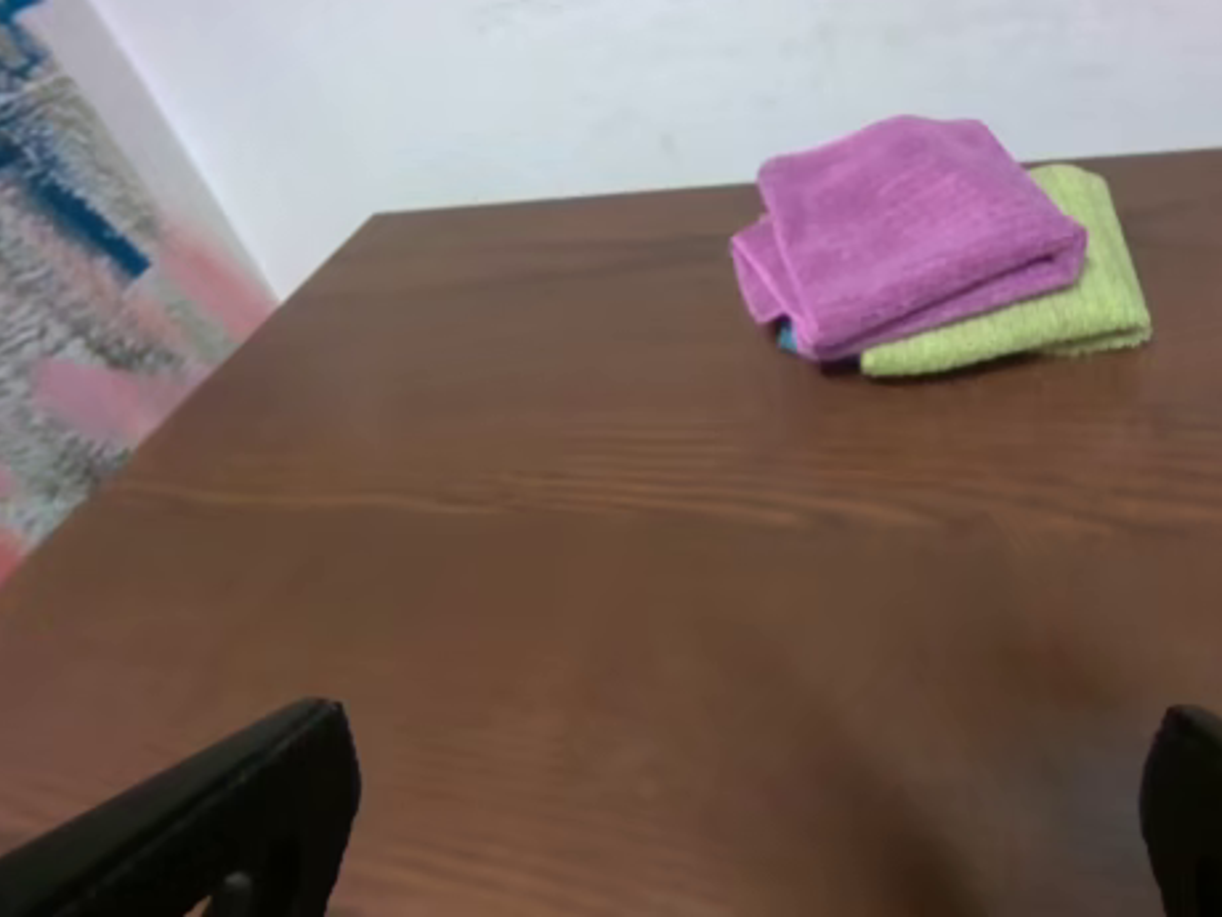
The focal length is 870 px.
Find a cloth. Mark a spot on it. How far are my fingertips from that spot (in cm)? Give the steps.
Where the fingertips would meet: at (731, 745), depth ≈ 9.5 cm
Cloth: at (912, 235), depth ≈ 43.5 cm
Ahead = object depth − fingertip depth = 43.5 − 9.5 = 34.0 cm
Right of the fingertips ≈ 8.8 cm
Down from the fingertips ≈ -13.7 cm
Total distance = √(ahead² + right² + down²) = √(34.0² + 8.8² + (-13.7)²) = 37.7 cm
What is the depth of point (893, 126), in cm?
47.5
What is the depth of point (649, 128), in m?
0.705
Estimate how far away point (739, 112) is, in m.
0.678
